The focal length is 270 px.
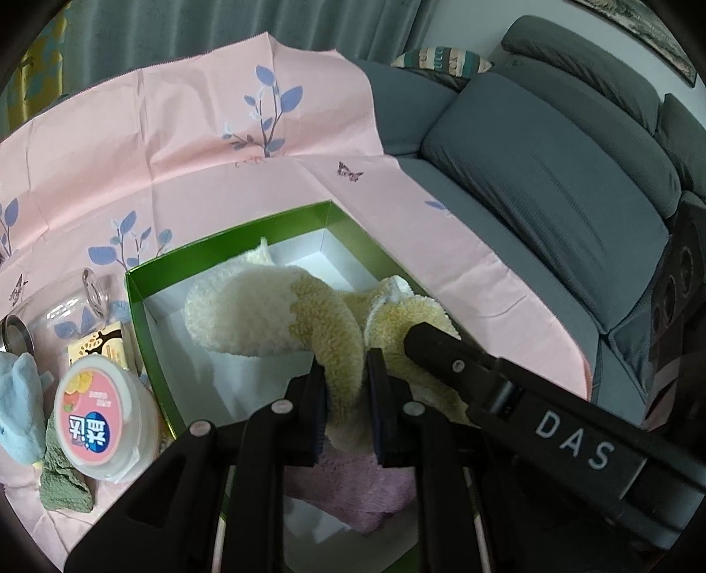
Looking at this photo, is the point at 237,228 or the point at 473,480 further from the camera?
the point at 237,228

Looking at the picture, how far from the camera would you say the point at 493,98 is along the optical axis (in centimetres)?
49.6

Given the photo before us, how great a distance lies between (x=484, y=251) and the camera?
42.5 cm

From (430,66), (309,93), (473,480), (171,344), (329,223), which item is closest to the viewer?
(473,480)

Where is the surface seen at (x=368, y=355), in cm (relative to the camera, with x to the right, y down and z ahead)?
(0.6, 2.6, 10.4)

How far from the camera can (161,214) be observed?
0.283 metres

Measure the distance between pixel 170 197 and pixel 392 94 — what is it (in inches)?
21.25

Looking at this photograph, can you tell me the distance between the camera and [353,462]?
0.454ft

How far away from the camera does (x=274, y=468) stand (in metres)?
0.052

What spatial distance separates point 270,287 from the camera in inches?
4.74

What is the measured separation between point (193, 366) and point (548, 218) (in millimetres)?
632

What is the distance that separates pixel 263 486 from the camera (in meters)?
0.045

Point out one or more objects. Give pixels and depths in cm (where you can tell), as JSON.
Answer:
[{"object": "pink towel", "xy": [354, 490], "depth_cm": 13.3}, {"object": "open green box", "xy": [145, 334], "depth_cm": 14.6}, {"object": "pink flowered sheet", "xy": [177, 155], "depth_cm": 34.4}, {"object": "green knitted cloth", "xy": [62, 476]}, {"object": "grey sofa", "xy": [550, 175], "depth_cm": 43.3}, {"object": "blue plush toy", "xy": [19, 397]}]

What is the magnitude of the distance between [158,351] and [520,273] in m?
0.531

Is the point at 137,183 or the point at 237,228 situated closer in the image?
the point at 237,228

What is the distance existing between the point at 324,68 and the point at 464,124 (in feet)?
1.177

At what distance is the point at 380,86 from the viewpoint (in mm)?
504

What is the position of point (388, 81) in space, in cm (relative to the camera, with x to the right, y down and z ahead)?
(8.3, -50.7, 51.8)
